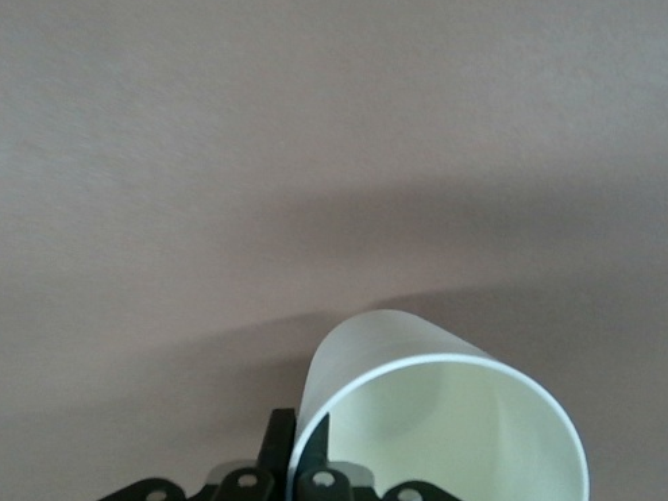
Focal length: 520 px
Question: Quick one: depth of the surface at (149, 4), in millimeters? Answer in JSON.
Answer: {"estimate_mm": 212}

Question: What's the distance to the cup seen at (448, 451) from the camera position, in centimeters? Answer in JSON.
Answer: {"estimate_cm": 19.4}

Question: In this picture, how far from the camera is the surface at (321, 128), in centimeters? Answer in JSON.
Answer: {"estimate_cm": 22.3}

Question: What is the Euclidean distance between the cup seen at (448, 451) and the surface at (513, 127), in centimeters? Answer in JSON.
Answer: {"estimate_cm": 13.9}

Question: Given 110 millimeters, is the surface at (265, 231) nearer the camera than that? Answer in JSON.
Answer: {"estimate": false}

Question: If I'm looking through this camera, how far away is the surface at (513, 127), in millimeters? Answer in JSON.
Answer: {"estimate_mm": 230}

